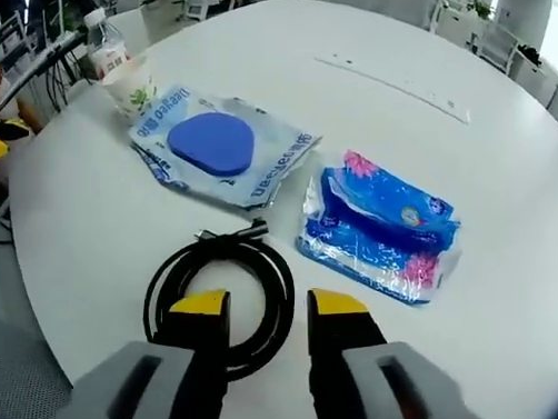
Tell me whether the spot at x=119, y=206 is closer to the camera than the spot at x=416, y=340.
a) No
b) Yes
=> a) No
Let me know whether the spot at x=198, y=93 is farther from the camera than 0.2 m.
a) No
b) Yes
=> b) Yes
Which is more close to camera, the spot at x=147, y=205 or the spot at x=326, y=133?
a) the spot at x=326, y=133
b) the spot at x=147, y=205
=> b) the spot at x=147, y=205
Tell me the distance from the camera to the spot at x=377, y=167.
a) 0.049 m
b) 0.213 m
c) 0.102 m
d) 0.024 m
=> b) 0.213 m
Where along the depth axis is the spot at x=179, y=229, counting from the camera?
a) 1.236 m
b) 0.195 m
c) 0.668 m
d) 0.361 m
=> b) 0.195 m
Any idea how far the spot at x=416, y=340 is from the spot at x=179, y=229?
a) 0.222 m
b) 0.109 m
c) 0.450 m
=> a) 0.222 m
